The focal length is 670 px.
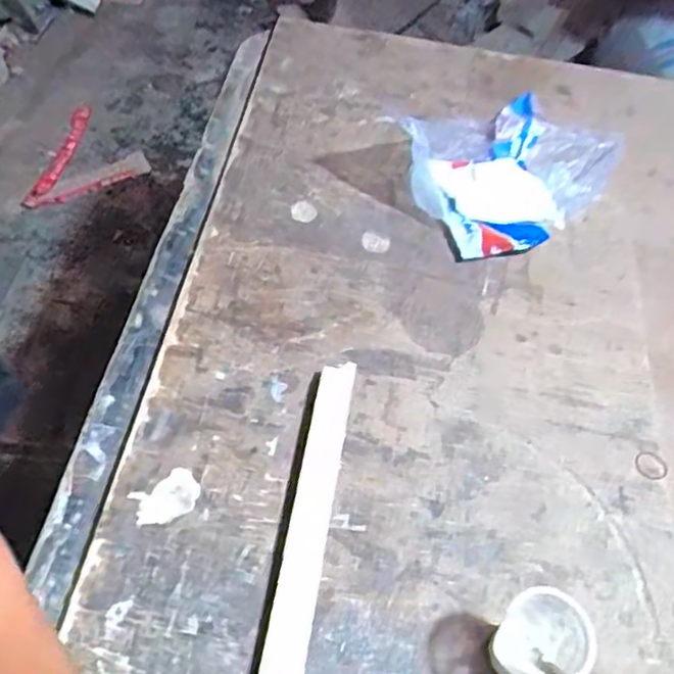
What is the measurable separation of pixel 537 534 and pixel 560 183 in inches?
18.21

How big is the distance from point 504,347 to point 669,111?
513mm

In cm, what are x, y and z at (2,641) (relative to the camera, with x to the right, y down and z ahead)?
(-16.1, 14.6, 32.2)

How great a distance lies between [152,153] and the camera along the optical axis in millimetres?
1967

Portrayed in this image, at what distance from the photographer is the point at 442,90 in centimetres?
102.5

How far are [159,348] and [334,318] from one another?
0.668ft

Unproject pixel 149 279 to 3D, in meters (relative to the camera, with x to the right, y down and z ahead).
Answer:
(-0.232, -0.071, 0.828)

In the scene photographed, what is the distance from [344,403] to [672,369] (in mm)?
398

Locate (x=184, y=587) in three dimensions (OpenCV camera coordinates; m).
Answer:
(-0.139, 0.229, 0.611)

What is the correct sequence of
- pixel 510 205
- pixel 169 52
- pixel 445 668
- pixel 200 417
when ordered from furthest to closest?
pixel 169 52, pixel 510 205, pixel 200 417, pixel 445 668

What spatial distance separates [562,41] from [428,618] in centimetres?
209.2

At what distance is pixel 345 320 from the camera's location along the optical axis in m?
0.79

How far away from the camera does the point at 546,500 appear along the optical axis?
68.3cm

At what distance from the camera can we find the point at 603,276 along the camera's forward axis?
85.3cm

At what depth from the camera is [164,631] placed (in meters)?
0.59

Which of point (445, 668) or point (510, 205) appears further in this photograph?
point (510, 205)

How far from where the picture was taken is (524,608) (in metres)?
0.57

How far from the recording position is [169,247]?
2.796ft

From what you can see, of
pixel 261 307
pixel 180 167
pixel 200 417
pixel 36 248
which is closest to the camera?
pixel 200 417

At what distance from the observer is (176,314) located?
0.79 metres

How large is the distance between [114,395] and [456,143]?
60.1 centimetres

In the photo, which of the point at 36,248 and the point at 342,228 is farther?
the point at 36,248

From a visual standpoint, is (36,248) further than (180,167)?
No
